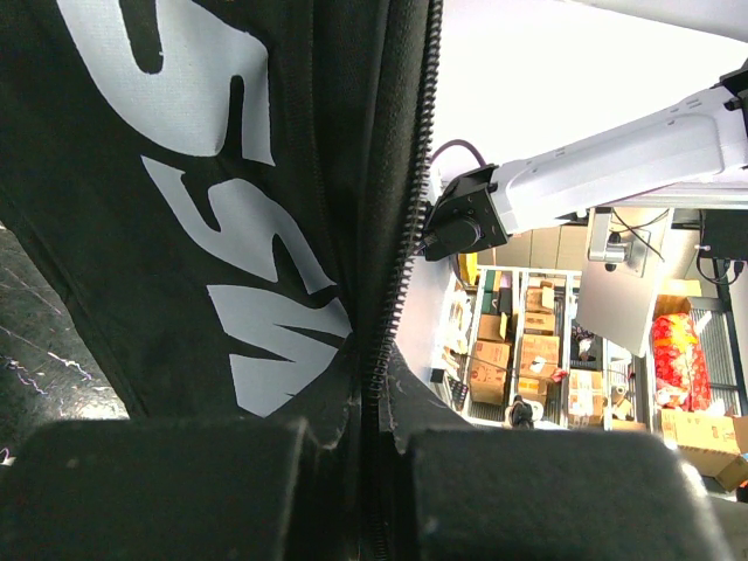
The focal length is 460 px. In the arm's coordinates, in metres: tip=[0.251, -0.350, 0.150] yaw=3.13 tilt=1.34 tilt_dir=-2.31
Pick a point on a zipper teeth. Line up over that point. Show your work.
Zipper teeth: pixel (414, 221)
Where the gripper would land: (78, 319)
Offset right in the picture ~ -0.045 m (as if seen from straight overhead; perspective puts the point's pixel right of the landing spot)
Offset up in the picture ~ 0.035 m
Picture right, in the arm's axes = (cos(yaw), sin(yaw)) = (cos(3.13), sin(3.13)) = (-1.000, 0.012)
Picture up, in the arm's axes = (-sin(yaw), cos(yaw)) = (-0.012, -1.000)
Move = offset right * picture right + offset up * picture up = -0.045 * (-1.000, 0.012) + 0.035 * (-0.012, -1.000) = (0.045, -0.036) m
Target = tip + move = (0.251, -0.350) + (0.045, -0.036) = (0.296, -0.386) m
Length of the move = sqrt(0.045**2 + (-0.036)**2) = 0.058 m
Lined up already (within 0.02 m)? 0.058 >= 0.02, so no
